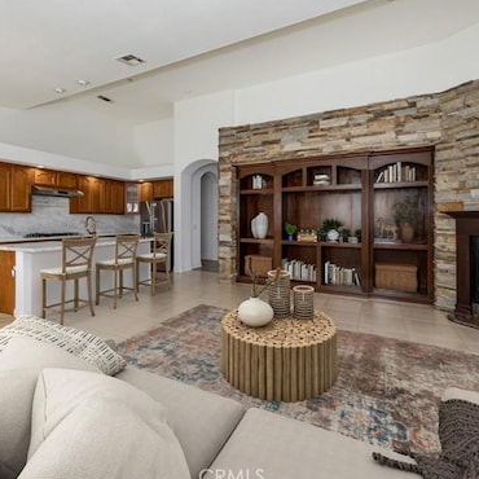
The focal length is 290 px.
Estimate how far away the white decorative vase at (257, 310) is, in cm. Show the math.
Opposite edges: (237, 312), (273, 312)
True size ≈ 25.6 cm
Apparent size = 273 - 237 = 36 px
Depth = focal length · true size / apparent size = 290 · 25.6 / 36 = 206.2 cm
